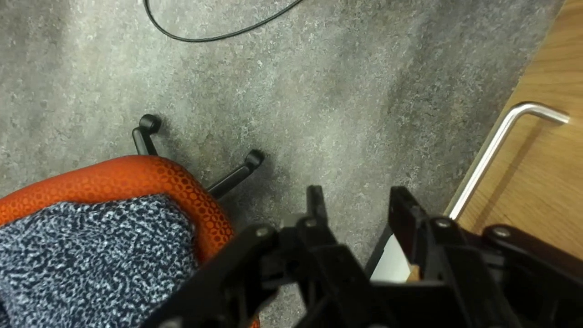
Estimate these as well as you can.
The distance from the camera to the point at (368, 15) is 35 in.
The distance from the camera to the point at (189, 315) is 3 in.
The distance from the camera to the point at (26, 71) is 44 in.
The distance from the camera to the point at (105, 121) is 44 in.
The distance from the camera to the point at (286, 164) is 41 in.
